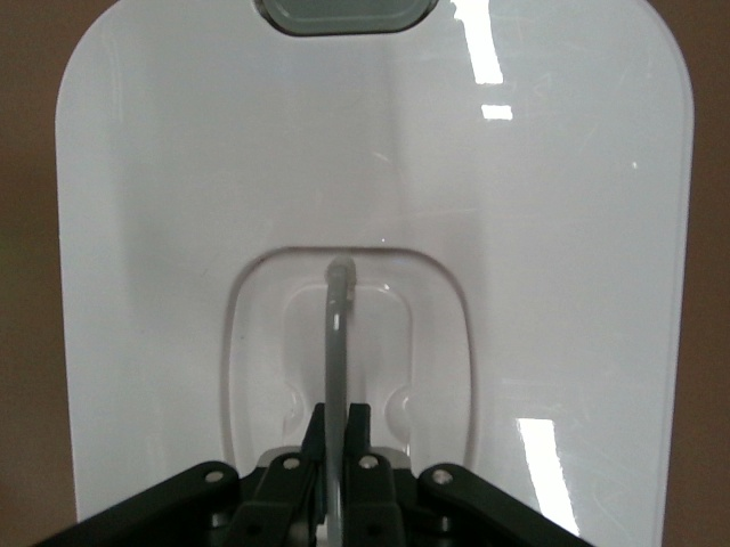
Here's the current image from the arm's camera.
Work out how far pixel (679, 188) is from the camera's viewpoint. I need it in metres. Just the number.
0.143
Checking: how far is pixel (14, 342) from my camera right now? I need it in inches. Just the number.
17.5
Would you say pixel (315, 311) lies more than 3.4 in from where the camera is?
yes
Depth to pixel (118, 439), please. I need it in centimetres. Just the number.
17.4
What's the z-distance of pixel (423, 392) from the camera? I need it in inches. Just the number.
6.3
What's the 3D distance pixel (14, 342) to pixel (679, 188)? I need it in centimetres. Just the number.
56.0
